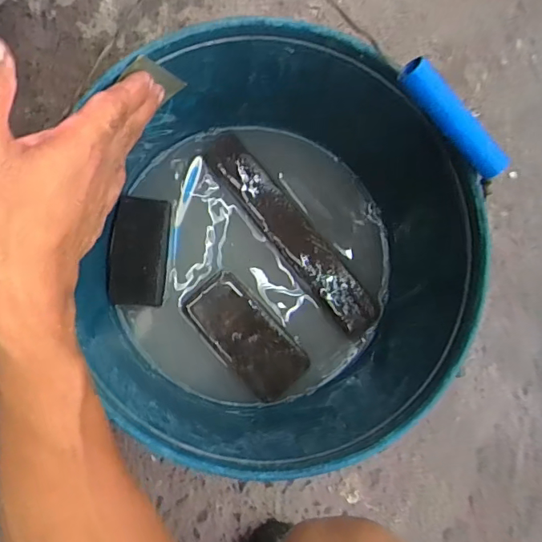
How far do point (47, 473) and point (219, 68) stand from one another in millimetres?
303

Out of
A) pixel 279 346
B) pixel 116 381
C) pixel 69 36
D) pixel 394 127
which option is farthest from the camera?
pixel 69 36

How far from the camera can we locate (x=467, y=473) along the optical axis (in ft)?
2.200

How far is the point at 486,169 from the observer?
332 mm

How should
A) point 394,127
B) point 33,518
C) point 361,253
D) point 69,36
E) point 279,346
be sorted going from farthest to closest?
1. point 69,36
2. point 361,253
3. point 279,346
4. point 394,127
5. point 33,518

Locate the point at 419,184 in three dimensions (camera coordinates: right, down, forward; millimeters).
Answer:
(121, -70, 399)

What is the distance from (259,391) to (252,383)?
0.010 metres

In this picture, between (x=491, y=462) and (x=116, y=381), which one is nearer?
(x=116, y=381)

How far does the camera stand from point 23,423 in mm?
253

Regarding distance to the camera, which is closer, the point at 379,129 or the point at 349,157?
the point at 379,129

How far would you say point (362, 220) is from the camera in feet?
1.663

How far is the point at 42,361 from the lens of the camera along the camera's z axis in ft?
0.824

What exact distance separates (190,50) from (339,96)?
0.137m

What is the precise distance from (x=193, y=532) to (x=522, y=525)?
0.453 meters

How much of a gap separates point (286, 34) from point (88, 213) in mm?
189

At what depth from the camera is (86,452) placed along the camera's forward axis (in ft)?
0.879

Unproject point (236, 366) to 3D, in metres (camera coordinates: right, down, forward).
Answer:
(-0.033, 0.090, 0.466)

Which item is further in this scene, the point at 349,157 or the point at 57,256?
the point at 349,157

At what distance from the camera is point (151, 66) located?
33.4 centimetres

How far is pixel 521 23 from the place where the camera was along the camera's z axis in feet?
2.638

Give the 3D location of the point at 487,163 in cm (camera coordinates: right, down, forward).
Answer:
(14.2, -7.1, 32.2)

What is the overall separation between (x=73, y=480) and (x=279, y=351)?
238 mm

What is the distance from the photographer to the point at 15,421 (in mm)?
254
